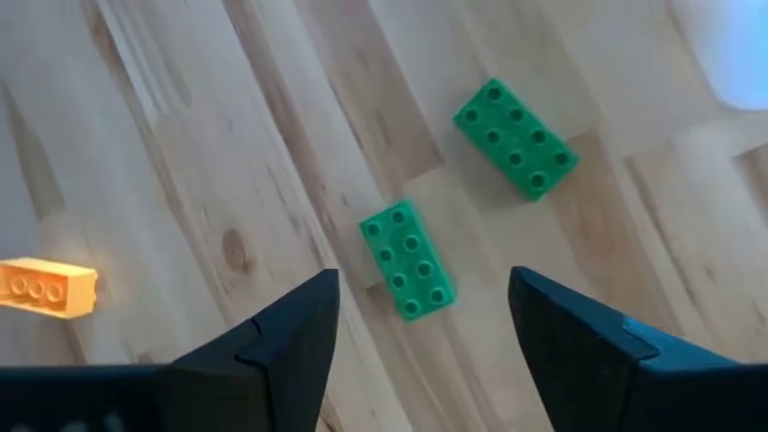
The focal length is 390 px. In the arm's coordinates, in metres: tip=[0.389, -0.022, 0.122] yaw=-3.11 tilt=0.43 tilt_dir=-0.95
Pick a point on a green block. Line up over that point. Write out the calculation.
Green block: pixel (499, 125)
Where the gripper would land: (463, 247)
Offset right in the image ~ 0.021 m
Offset up in the image ~ 0.066 m
Image right, in the arm's axes = (cos(yaw), sin(yaw)) = (cos(-3.11), sin(-3.11)) = (-1.000, -0.032)
Image up, in the arm's axes = (-sin(yaw), cos(yaw)) = (0.032, -1.000)
Move = offset right * image right + offset up * image up = 0.021 * (-1.000, -0.032) + 0.066 * (0.032, -1.000) = (-0.019, -0.067) m
Target = tip + move = (0.389, -0.022) + (-0.019, -0.067) = (0.370, -0.089) m
Distance to move = sqrt((-0.019)**2 + (-0.067)**2) = 0.070 m
Lined up before moving (within 0.02 m)? 0.070 >= 0.02, so no
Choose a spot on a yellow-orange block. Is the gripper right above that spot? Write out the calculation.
Yellow-orange block: pixel (46, 287)
Where the gripper would land: (463, 247)
Offset right in the image ~ -0.291 m
Offset up in the image ~ -0.033 m
Image right, in the arm's axes = (cos(yaw), sin(yaw)) = (cos(-3.11), sin(-3.11)) = (-1.000, -0.032)
Image up, in the arm's axes = (-sin(yaw), cos(yaw)) = (0.032, -1.000)
Move = offset right * image right + offset up * image up = -0.291 * (-1.000, -0.032) + (-0.033) * (0.032, -1.000) = (0.290, 0.042) m
Target = tip + move = (0.389, -0.022) + (0.290, 0.042) = (0.679, 0.020) m
Distance to move = sqrt(0.290**2 + 0.042**2) = 0.293 m
Lined up (within 0.02 m)? 0.293 >= 0.02, so no
